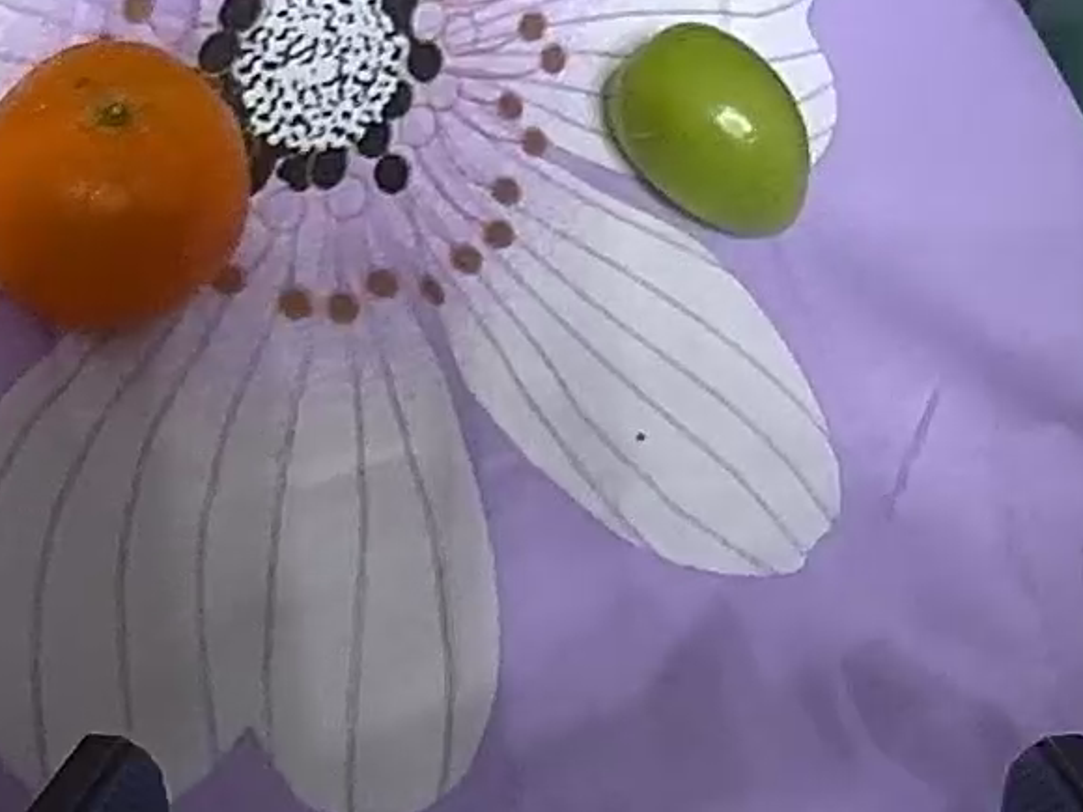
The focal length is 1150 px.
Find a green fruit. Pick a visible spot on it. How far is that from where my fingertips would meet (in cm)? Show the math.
Where the fingertips would meet: at (590, 727), depth ~ 13.1 cm
Green fruit: at (714, 126), depth ~ 21.3 cm
Ahead = object depth - fingertip depth = 21.3 - 13.1 = 8.2 cm
Right of the fingertips ~ 2.3 cm
Down from the fingertips ~ -9.2 cm
Total distance = sqrt(ahead**2 + right**2 + down**2) = sqrt(8.2**2 + 2.3**2 + (-9.2)**2) = 12.5 cm
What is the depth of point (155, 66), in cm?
15.0
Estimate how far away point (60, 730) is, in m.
0.127
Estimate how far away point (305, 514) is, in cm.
16.8
